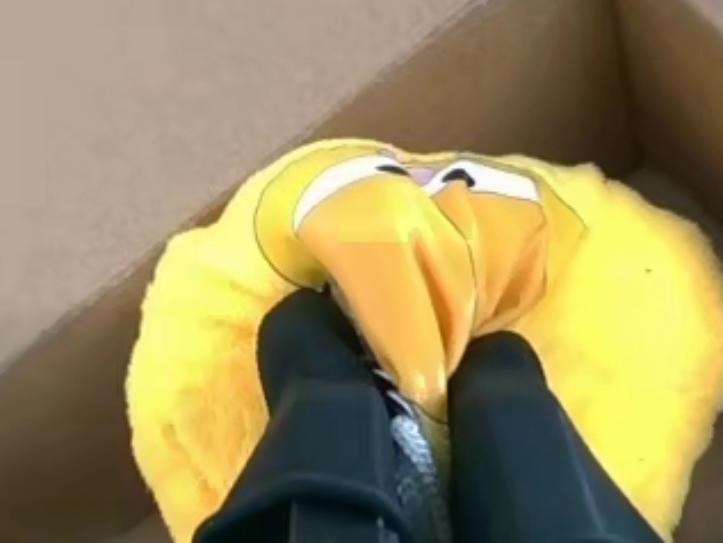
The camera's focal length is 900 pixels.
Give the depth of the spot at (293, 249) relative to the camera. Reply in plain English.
Close to 10.6cm.

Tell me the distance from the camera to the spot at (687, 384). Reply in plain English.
The depth is 10.9cm.

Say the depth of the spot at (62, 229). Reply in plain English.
It's about 16.8cm away.

